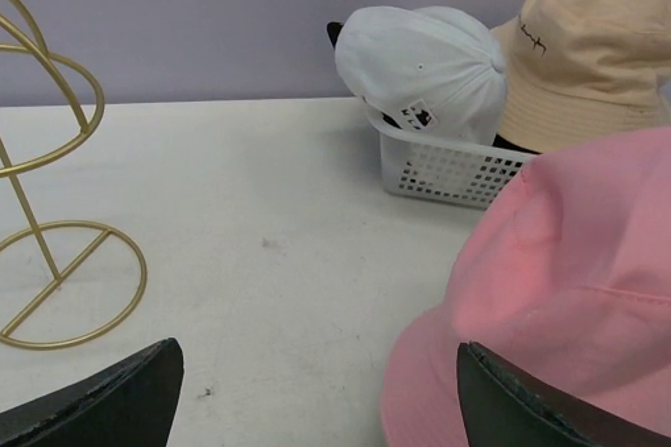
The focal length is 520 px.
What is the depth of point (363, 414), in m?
0.420
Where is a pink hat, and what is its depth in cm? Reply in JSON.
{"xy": [609, 274], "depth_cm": 19.4}
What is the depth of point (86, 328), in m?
0.431
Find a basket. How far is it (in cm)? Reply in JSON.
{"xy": [425, 166], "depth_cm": 54.1}
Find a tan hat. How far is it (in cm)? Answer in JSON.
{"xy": [595, 44], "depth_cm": 47.1}
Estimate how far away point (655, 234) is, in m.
0.194
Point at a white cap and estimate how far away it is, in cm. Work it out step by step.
Pixel: (427, 66)
Edges: (335, 54), (505, 83)
Size in pixels = sqrt((505 - 335)^2 + (83 - 54)^2) = 172 px
True size ≈ 16.2 cm
Depth = focal length * true size / size in pixels = 520 * 16.2 / 172 = 49.0 cm
